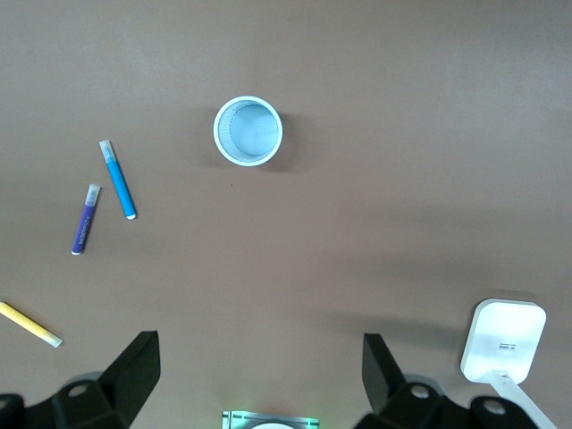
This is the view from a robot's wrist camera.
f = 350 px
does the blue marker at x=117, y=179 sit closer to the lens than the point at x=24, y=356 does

Yes.

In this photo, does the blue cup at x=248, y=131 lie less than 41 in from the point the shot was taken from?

Yes.

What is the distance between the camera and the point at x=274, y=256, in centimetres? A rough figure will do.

60

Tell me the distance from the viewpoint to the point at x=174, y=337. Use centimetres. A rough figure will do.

65

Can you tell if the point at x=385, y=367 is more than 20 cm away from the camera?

No.

